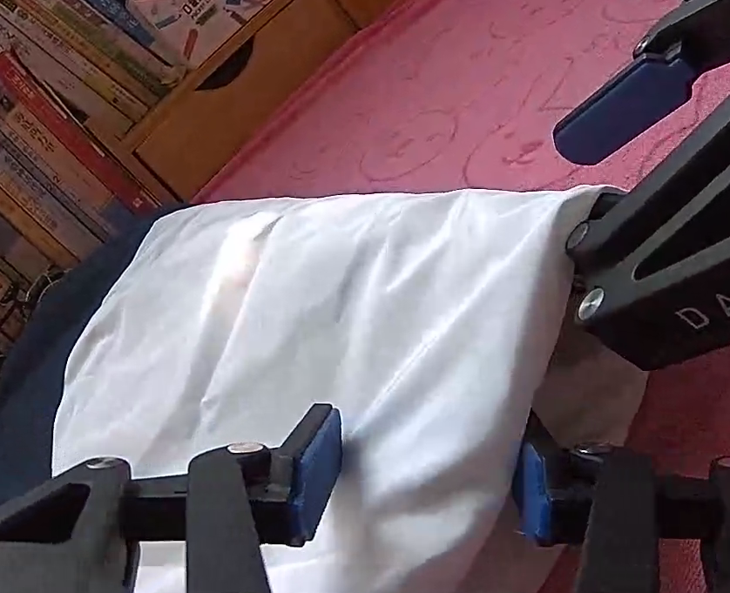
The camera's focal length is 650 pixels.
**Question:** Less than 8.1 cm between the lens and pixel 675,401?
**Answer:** no

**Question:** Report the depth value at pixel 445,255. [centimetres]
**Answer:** 16.3 cm

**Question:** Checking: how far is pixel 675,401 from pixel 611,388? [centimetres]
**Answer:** 1.9 cm

